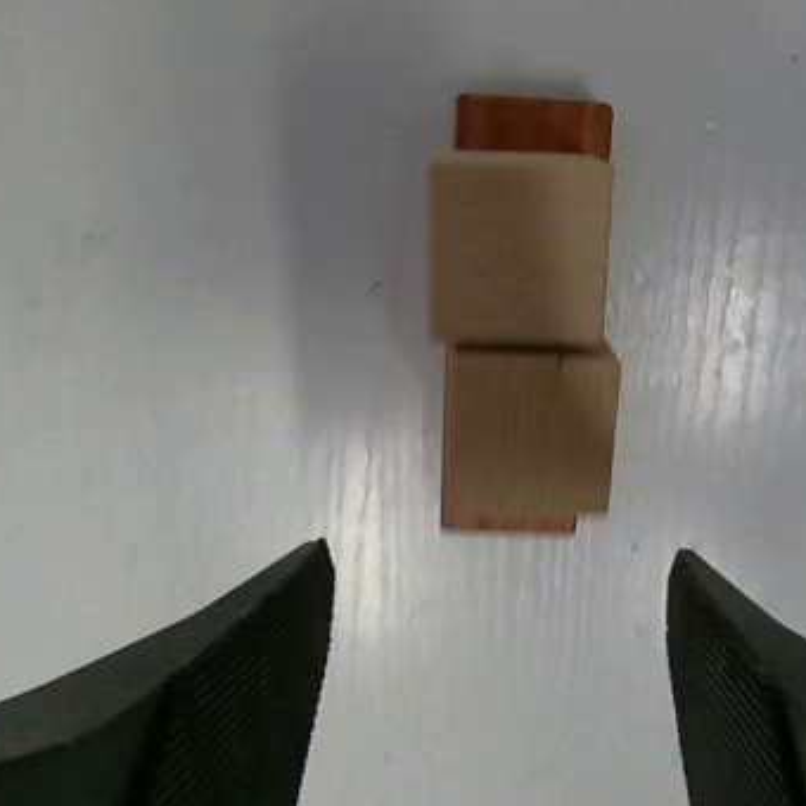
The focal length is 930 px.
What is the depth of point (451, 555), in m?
0.218
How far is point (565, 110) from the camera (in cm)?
17.1
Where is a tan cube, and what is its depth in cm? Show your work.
Pixel: (517, 216)
Edges: (520, 152), (520, 344)
Size in pixels = 344 − 152 = 192 px
True size ≈ 3.0 cm
Distance from the camera = focal length × true size ÷ size in pixels = 930 × 3.0 ÷ 192 = 14.5 cm
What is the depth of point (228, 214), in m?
0.187
